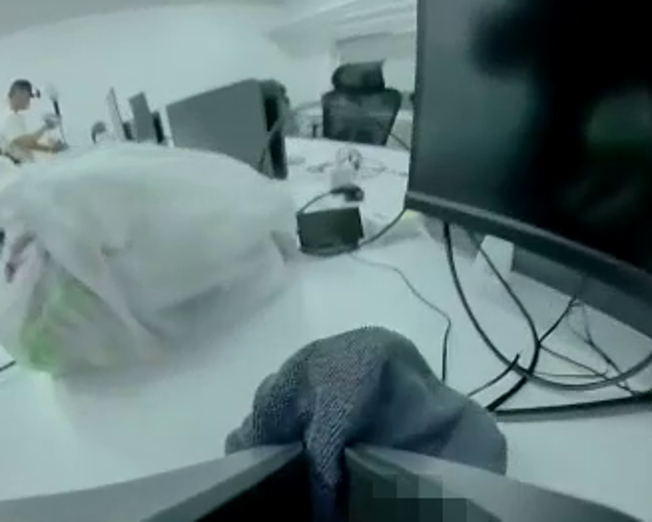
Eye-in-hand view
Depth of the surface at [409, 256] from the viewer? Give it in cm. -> 39.4 centimeters
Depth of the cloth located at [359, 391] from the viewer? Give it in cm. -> 9.8 centimeters
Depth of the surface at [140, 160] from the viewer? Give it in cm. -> 23.1 centimeters
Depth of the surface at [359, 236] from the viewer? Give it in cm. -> 41.4 centimeters
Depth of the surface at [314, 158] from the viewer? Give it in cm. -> 99.4 centimeters
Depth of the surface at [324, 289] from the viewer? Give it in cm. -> 34.0 centimeters
